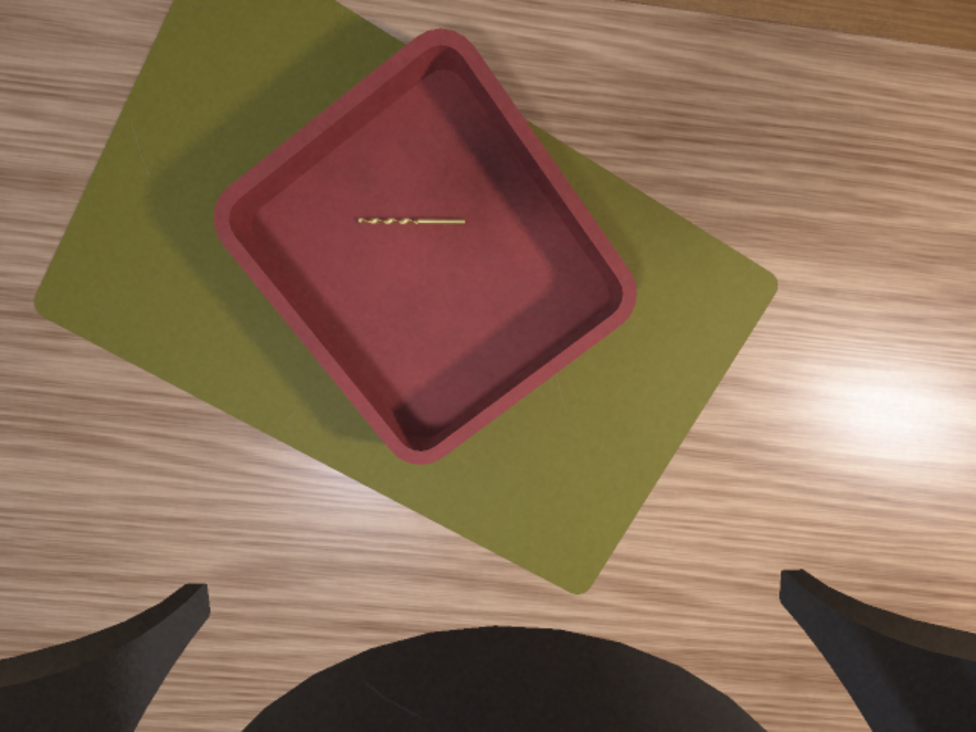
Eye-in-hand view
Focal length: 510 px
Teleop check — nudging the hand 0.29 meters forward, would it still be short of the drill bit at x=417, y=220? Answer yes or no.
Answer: no
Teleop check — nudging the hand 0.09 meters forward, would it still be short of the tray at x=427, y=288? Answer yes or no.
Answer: yes
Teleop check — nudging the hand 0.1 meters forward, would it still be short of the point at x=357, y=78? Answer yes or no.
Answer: yes
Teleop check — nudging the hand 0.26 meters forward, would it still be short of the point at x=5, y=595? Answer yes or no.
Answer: no
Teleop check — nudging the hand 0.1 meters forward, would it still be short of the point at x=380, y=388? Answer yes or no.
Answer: yes
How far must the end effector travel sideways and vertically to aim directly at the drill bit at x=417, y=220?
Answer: left by 0.041 meters, up by 0.093 meters
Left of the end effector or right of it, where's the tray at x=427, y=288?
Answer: left
